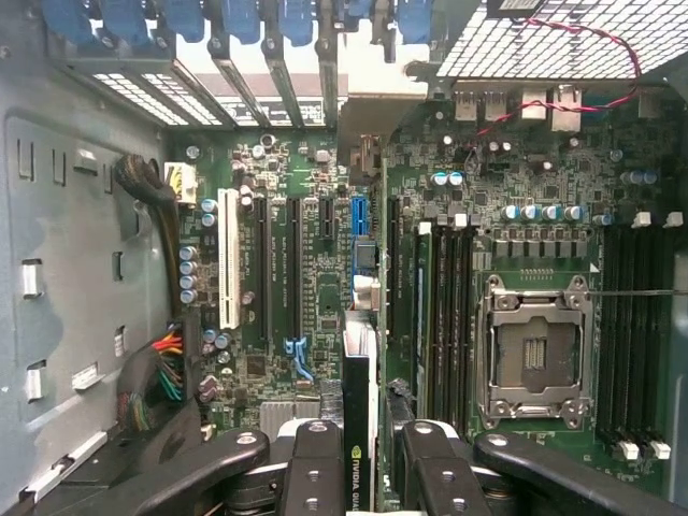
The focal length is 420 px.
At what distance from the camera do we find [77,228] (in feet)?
0.590

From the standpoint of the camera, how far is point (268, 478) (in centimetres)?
9.3

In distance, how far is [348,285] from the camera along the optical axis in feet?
0.896

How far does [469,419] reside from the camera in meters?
0.278

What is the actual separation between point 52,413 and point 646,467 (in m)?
0.350

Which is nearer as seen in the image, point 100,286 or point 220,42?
point 220,42

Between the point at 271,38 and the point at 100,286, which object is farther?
the point at 100,286

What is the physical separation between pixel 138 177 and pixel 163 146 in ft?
0.216

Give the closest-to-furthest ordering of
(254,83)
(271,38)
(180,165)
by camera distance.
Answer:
(271,38)
(254,83)
(180,165)

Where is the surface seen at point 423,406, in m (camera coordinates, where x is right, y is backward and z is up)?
(0.050, -0.266, -0.091)

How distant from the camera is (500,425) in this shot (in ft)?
0.919

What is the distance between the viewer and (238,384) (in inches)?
10.88

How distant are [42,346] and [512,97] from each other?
0.884 feet

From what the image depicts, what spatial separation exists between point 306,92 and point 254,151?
3.05 inches

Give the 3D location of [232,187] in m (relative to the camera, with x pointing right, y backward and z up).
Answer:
(-0.070, -0.269, 0.048)

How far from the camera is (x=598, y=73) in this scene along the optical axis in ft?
0.734

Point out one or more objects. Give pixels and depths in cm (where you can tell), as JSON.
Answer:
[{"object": "gpu", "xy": [358, 429]}, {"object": "short blue connector", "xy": [360, 215], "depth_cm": 26.4}, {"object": "motherboard", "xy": [280, 269], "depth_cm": 27.2}, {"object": "bare metal processor socket", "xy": [533, 349], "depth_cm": 27.5}]

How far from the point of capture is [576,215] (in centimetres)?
26.3
